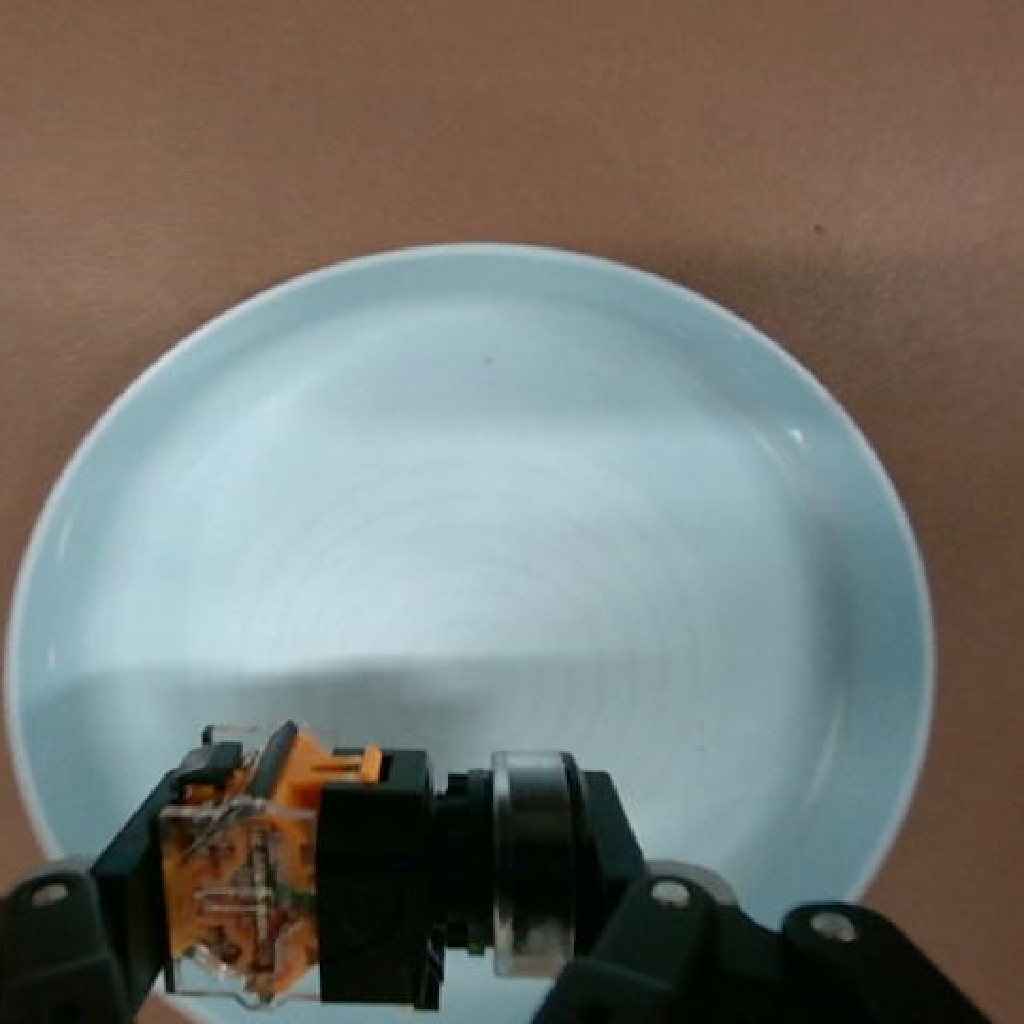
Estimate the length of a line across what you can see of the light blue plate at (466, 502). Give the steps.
Real span ≈ 17.3 cm
Edge pixels: (36, 526), (926, 611)
Span in pixels = √((926 − 36)² + (611 − 526)²) = 894 px
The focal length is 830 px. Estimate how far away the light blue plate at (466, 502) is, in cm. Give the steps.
Depth = focal length × real span / span in pixels = 830 × 17.3 / 894 = 16.1 cm
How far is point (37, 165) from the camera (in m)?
0.159
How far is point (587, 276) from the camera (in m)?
0.149
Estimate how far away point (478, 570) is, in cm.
17.4
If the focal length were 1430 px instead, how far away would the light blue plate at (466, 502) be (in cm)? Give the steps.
Depth = focal length × real span / span in pixels = 1430 × 17.3 / 894 = 27.7 cm
